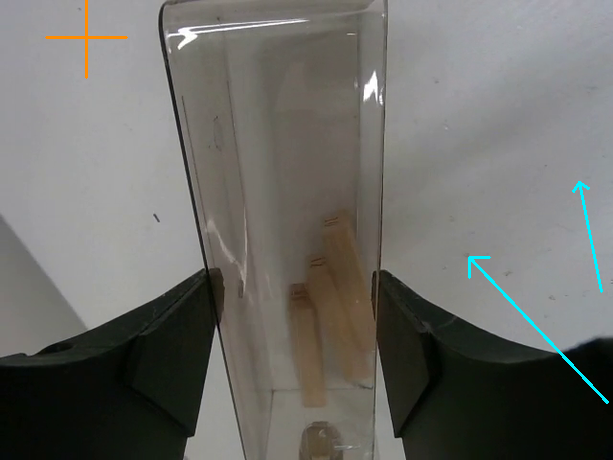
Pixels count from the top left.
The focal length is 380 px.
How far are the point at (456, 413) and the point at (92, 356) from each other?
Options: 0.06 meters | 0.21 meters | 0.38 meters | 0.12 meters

0.06 meters

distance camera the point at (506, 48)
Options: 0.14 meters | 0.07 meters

0.14 meters

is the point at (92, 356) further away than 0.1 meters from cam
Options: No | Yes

No

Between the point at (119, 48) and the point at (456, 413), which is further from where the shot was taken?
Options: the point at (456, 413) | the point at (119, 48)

the point at (119, 48)

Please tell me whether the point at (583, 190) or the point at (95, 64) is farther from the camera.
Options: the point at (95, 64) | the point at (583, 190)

the point at (95, 64)

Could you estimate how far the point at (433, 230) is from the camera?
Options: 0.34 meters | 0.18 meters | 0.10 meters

0.18 meters

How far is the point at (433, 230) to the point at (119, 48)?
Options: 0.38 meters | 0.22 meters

0.22 meters

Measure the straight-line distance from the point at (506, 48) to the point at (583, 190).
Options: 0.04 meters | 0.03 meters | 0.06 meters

0.06 meters

